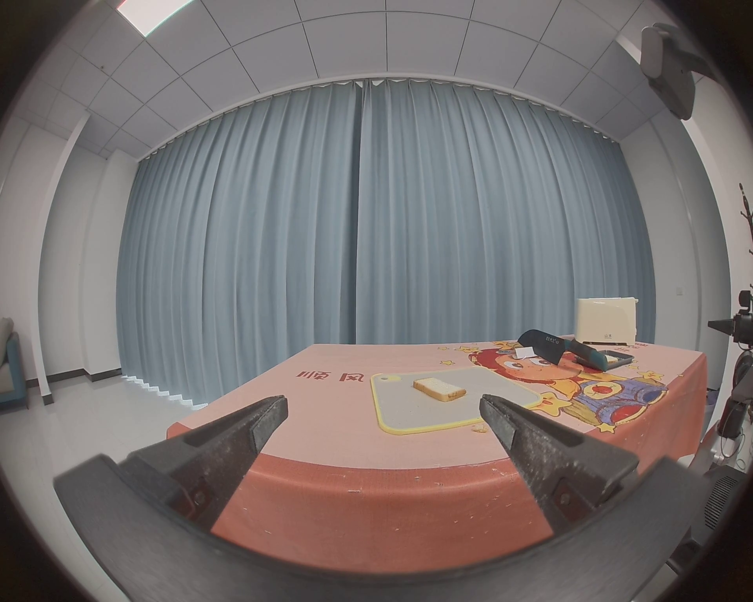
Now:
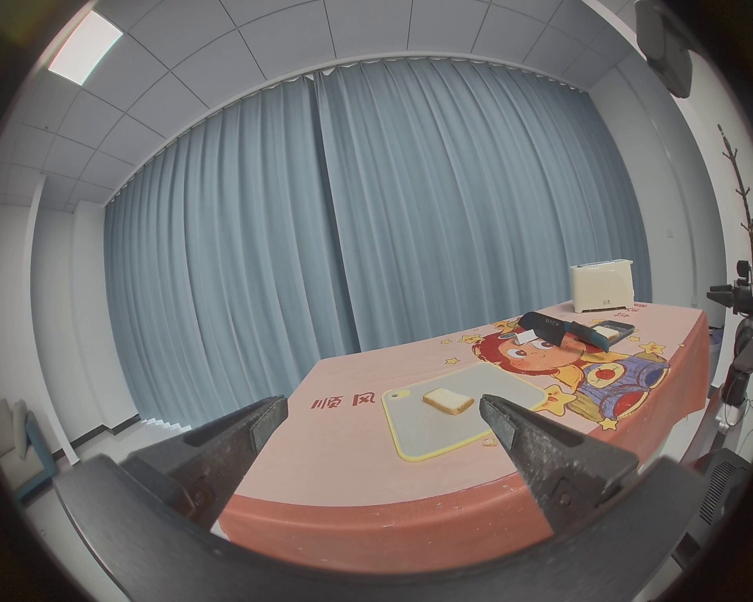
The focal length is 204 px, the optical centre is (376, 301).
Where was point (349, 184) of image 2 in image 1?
[377, 189]
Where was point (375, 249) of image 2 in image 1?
[390, 255]
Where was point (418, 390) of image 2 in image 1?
[409, 378]
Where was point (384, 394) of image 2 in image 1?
[373, 376]
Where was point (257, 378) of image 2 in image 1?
[246, 356]
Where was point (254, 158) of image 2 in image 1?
[292, 148]
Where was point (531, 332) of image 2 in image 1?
[530, 349]
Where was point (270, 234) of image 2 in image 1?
[292, 221]
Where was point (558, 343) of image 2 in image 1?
[556, 362]
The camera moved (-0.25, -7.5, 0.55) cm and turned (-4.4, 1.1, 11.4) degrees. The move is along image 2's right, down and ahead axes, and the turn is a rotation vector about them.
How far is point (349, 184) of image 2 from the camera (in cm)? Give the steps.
Match in image 1: (377, 189)
Lens distortion: too large to triangulate
Estimated depth ≈ 116.9 cm
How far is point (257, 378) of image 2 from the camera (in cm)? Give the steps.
Match in image 1: (246, 356)
Lens distortion: too large to triangulate
Estimated depth ≈ 129.1 cm
